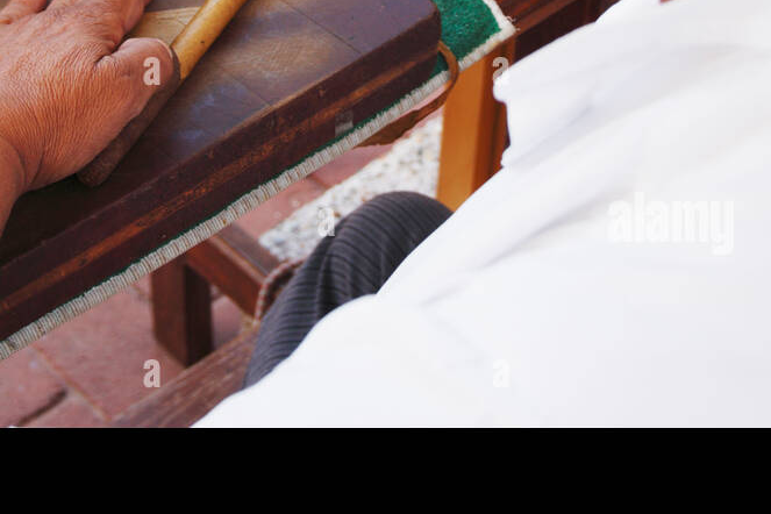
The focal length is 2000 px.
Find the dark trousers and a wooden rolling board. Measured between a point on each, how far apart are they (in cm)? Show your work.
Dark trousers: pixel (343, 270), depth ≈ 123.6 cm
Wooden rolling board: pixel (200, 135), depth ≈ 114.4 cm
Difference across the image ≈ 12.3 cm
Depth difference = 123.6 - 114.4 = 9.2 cm
Distance = √(difference across the image² + depth difference²) = √(12.3² + 9.2²) = 15.4 cm
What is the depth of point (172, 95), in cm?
116.1
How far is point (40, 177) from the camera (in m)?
1.10
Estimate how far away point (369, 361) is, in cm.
84.6
